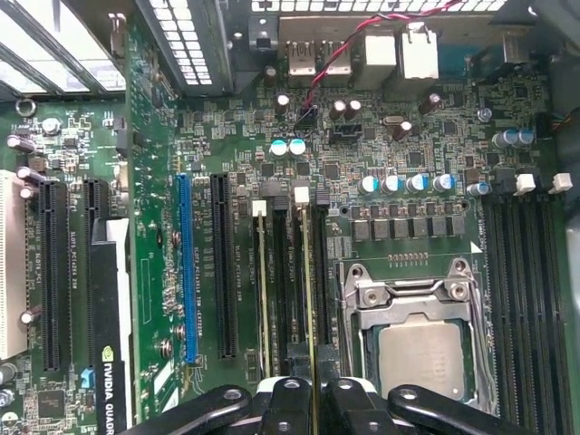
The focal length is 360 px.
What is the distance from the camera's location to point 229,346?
0.571 ft

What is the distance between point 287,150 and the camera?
18.6 centimetres

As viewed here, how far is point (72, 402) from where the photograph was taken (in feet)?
0.567

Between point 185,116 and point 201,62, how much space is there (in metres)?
0.039

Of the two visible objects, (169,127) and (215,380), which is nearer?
(169,127)

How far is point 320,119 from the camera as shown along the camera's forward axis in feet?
0.619

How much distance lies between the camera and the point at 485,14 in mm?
161

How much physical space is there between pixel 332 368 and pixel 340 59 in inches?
5.56

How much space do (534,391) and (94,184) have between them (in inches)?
9.76

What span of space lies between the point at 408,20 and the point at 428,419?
0.520ft

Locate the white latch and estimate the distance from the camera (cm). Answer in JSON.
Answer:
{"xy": [301, 193], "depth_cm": 16.8}

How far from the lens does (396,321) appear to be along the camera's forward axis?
18.0 cm

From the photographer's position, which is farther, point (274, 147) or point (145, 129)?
point (274, 147)

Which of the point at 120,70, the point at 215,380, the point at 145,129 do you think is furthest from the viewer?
the point at 215,380

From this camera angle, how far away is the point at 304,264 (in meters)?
0.179

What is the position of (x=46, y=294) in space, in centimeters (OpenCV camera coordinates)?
(-11.3, 3.3, 16.6)

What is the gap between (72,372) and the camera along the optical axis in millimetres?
174

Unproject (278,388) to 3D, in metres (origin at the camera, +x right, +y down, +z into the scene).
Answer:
(-0.003, 0.051, 0.111)

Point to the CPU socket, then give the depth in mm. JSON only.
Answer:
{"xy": [416, 335], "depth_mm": 180}
